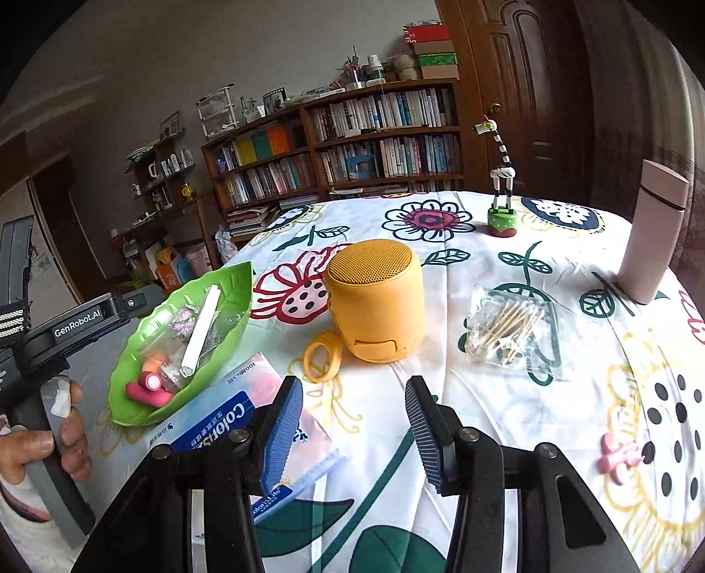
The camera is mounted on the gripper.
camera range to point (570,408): 13.8 centimetres
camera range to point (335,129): 134.0 centimetres
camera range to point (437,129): 115.7 centimetres
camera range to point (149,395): 17.8 centimetres
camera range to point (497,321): 21.4 centimetres
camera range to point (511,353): 19.0 centimetres
